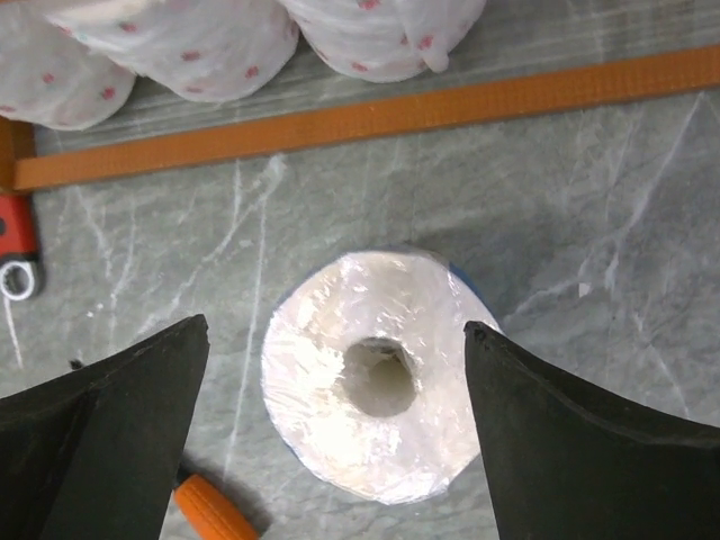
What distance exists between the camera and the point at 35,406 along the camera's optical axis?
0.078 m

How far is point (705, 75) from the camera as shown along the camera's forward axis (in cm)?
25.3

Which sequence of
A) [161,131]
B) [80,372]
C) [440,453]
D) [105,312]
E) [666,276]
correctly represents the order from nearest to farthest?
[80,372], [440,453], [666,276], [161,131], [105,312]

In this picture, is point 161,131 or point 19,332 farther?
point 19,332

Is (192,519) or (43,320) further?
(43,320)

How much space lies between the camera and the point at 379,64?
0.847 feet

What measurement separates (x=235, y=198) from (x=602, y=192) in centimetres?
22.9

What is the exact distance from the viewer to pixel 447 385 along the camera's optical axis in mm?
206

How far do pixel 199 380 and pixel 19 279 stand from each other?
29.9 cm

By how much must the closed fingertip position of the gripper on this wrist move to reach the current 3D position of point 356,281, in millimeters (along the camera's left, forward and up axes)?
(-7, 60, 13)

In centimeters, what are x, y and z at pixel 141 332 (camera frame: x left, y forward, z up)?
(15.6, 34.4, -4.4)

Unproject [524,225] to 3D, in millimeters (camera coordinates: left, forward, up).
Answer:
(-99, 296, 27)

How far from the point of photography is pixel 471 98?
0.898ft

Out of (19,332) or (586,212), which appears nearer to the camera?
(586,212)

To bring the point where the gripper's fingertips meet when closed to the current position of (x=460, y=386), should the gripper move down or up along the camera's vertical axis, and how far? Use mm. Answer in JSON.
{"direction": "down", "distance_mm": 31}

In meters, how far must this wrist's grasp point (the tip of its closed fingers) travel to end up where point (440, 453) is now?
0.094

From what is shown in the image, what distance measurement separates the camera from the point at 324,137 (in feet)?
0.948

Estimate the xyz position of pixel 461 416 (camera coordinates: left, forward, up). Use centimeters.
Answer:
(-4.3, 20.6, -6.2)

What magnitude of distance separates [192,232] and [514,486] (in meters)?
0.284

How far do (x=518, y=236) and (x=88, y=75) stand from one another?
27.0 centimetres

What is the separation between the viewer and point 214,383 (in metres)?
0.336

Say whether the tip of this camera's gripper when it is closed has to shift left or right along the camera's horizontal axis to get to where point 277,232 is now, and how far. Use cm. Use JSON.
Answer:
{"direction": "left", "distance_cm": 4.6}

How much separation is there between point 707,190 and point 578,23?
0.121 meters

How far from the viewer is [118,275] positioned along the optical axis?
0.345m

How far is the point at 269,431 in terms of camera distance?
13.02 inches

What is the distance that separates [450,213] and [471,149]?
41mm

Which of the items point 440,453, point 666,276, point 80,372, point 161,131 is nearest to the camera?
point 80,372
